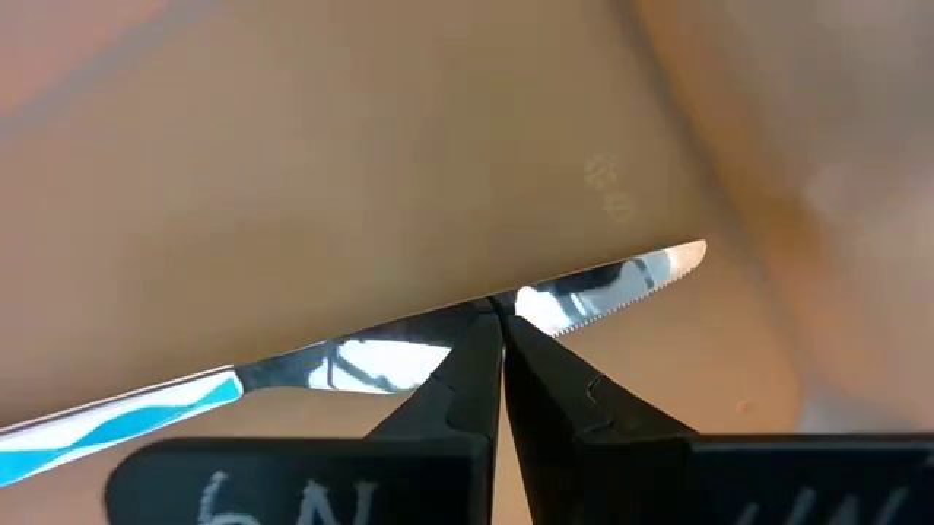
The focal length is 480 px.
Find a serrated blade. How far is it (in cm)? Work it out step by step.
Location: (562, 304)
Endpoints: (607, 265), (619, 308)
Apparent size = sqrt((619 - 607)^2 + (308 - 265)^2) = 45 px
Actual size: about 1.1 cm
Depth = focal length * actual size / apparent size = 480 * 1.1 / 45 = 11.7 cm
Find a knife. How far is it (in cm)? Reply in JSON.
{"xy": [381, 359], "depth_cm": 10.7}
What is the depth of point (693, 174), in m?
0.109
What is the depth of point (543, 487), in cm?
7.7
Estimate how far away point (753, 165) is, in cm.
10.8
